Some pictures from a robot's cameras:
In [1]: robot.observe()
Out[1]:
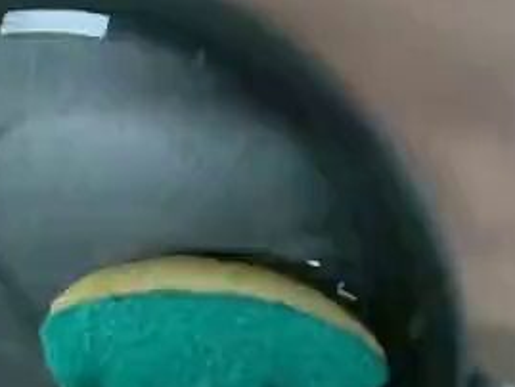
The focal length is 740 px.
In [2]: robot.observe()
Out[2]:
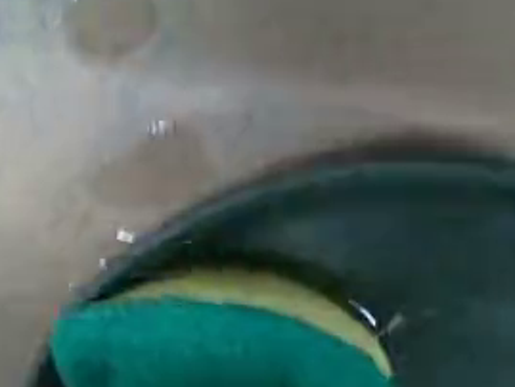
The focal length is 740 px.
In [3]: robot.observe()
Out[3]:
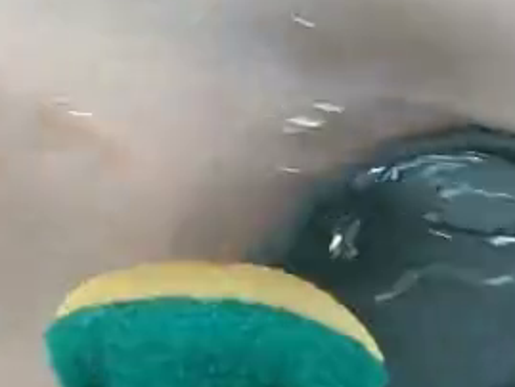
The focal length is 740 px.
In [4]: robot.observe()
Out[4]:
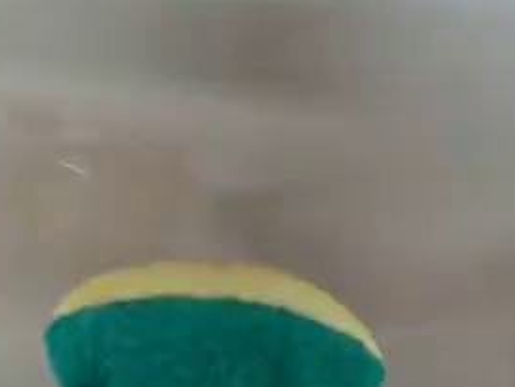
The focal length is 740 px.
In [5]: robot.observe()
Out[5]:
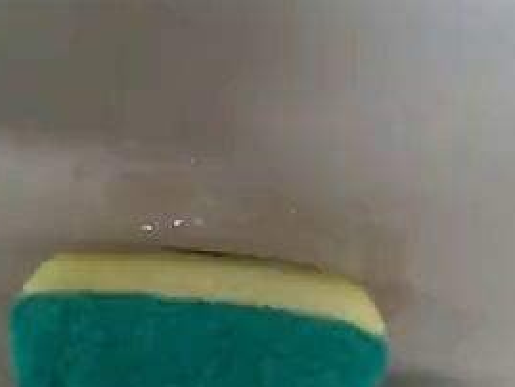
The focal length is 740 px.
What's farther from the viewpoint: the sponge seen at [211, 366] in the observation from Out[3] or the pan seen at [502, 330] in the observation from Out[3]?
the pan
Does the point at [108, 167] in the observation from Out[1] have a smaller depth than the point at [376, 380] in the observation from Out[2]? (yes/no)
no
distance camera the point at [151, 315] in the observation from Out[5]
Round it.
around 13 centimeters
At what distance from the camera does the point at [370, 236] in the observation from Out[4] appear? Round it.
around 27 centimeters
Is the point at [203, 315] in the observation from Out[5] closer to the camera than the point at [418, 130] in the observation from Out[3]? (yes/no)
yes
